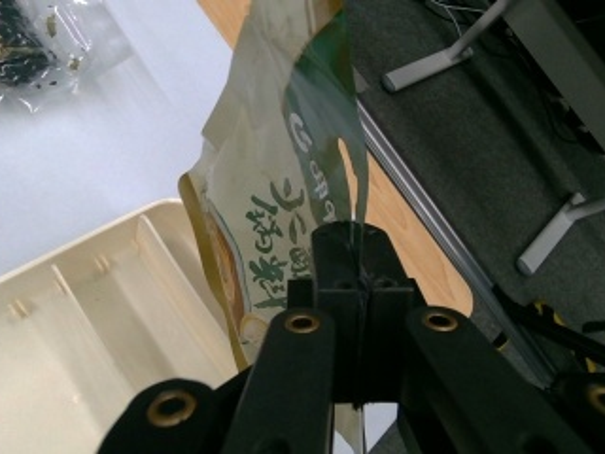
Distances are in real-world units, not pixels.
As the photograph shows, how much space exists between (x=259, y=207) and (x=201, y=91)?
9.31 inches

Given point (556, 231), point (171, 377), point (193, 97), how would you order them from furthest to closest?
point (556, 231), point (193, 97), point (171, 377)

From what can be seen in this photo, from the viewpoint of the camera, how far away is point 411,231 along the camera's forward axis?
41.5 cm

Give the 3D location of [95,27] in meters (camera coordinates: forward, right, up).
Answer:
(0.305, -0.153, 0.147)

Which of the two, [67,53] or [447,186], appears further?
[447,186]

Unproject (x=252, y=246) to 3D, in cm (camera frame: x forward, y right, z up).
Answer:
(16.2, -2.0, -0.8)

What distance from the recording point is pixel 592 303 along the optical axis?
148.0 centimetres

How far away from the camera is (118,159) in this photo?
0.30 m

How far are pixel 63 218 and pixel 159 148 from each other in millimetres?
85

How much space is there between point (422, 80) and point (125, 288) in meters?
1.45

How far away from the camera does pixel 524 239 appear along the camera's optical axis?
1.44 m

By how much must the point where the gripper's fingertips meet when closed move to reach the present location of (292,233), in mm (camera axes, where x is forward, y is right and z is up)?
(26, -15, 4)

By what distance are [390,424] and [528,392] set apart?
1.000 ft

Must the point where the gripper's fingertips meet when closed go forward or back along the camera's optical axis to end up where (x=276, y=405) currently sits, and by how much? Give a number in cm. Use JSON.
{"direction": "back", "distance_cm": 5.9}

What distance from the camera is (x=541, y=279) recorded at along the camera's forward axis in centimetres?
141.4

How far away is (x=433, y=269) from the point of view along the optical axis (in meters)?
0.41

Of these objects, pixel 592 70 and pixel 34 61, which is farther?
pixel 592 70

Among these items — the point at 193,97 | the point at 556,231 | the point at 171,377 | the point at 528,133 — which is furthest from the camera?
the point at 528,133

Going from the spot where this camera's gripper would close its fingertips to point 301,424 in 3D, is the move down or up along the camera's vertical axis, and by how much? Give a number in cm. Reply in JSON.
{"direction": "down", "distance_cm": 1.8}

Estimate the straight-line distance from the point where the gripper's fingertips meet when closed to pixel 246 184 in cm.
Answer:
5.8

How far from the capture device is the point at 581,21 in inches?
53.70

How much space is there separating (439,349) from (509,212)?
5.135 feet

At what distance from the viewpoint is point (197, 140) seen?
334mm

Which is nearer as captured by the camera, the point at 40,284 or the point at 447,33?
the point at 40,284

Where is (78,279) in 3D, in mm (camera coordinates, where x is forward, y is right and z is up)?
(263, -142, -33)

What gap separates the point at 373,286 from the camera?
0.263 feet

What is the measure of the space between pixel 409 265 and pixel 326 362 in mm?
353
